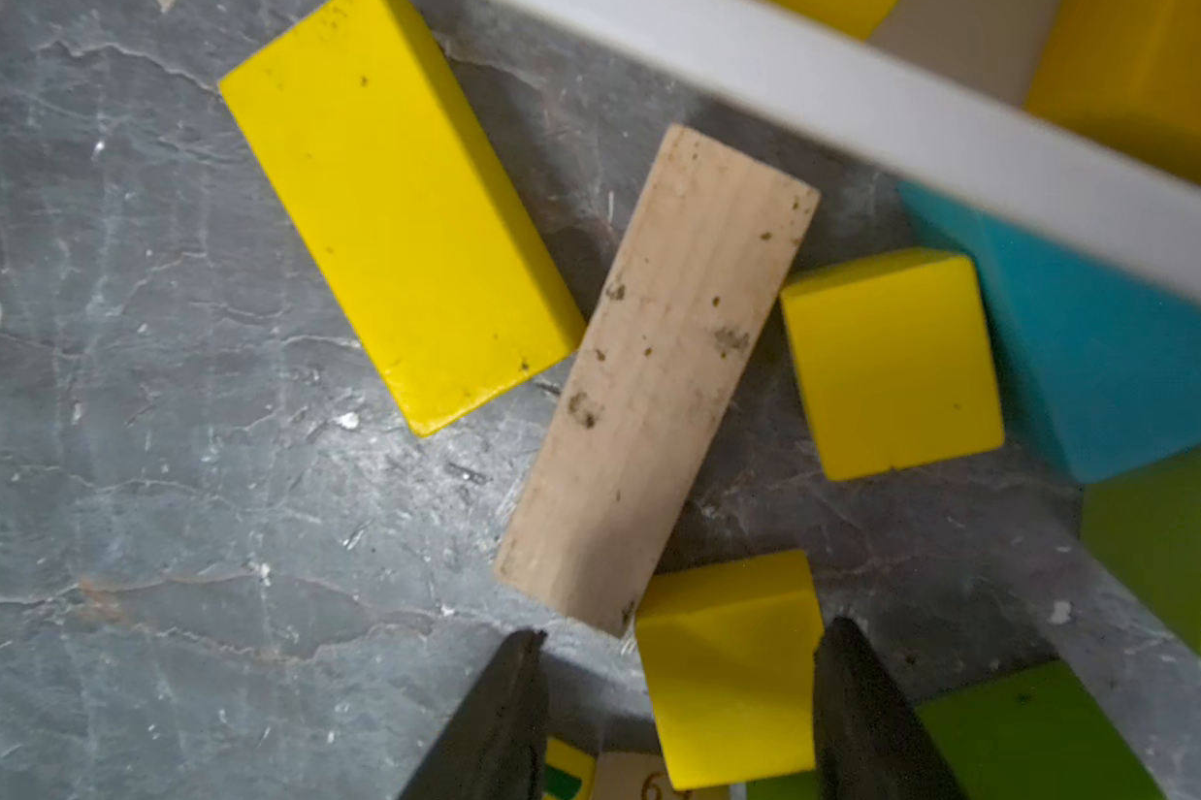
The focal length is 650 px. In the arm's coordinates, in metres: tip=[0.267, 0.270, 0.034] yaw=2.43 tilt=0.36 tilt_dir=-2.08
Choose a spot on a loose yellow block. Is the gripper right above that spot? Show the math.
Loose yellow block: pixel (729, 696)
Spot straight below the gripper: (681, 633)
Offset right in the image ~ 0.008 m
Offset up in the image ~ -0.009 m
Image right, in the arm's axes = (cos(yaw), sin(yaw)) = (cos(2.43), sin(2.43)) = (-0.757, 0.653)
Image up, in the arm's axes = (-sin(yaw), cos(yaw)) = (-0.653, -0.757)
Move = offset right * image right + offset up * image up = 0.008 * (-0.757, 0.653) + (-0.009) * (-0.653, -0.757) = (0.000, 0.012) m
Goal = tip + move = (0.267, 0.270) + (0.000, 0.012) = (0.267, 0.282) m
Length of the move = sqrt(0.000**2 + 0.012**2) = 0.012 m
Lined up (within 0.02 m)? 0.012 < 0.02, so yes
